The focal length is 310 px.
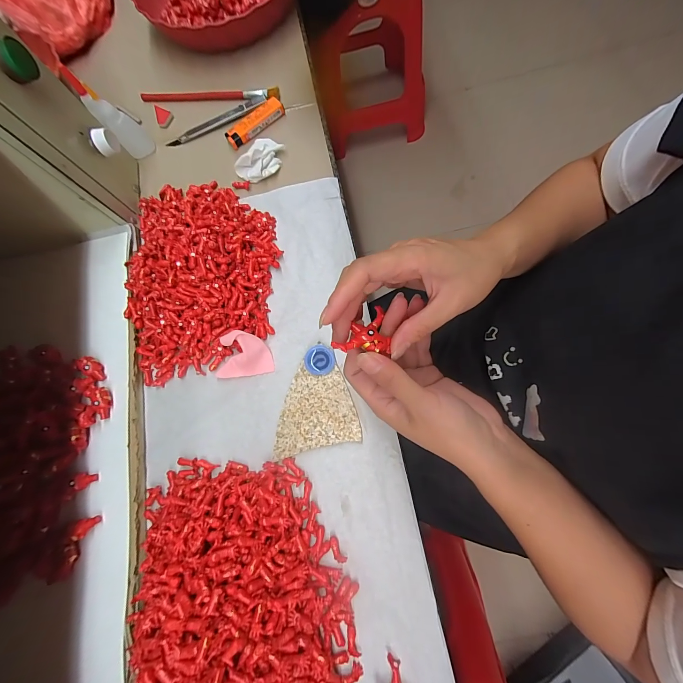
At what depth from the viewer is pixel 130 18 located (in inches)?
19.45

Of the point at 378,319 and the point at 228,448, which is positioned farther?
the point at 228,448

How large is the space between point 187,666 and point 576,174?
0.51 meters

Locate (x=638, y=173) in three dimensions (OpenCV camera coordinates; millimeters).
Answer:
(234, -132, 244)

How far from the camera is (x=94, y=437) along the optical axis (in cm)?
30.4

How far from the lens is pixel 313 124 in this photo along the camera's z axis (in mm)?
396

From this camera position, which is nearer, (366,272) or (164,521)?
(366,272)

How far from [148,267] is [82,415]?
0.519 ft

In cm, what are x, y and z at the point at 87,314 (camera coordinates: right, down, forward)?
(-27.8, -3.0, 33.9)

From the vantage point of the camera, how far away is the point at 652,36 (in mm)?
1203

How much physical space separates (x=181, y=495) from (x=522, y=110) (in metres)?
1.81

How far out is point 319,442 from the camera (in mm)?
293

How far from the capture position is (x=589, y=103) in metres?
1.39

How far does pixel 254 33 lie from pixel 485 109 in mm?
1300

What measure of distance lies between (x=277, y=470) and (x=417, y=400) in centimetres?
16.5

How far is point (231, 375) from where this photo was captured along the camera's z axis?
31.7cm

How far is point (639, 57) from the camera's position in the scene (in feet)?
4.10

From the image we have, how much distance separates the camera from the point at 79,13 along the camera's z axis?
43.7 centimetres

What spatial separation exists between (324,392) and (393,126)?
1256 mm

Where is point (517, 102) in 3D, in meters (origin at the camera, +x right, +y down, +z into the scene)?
(0.742, -1.012, 1.309)

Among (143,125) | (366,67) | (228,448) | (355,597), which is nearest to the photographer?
(355,597)

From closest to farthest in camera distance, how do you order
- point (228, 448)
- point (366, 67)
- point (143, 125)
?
1. point (228, 448)
2. point (143, 125)
3. point (366, 67)

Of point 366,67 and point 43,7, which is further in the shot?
point 366,67
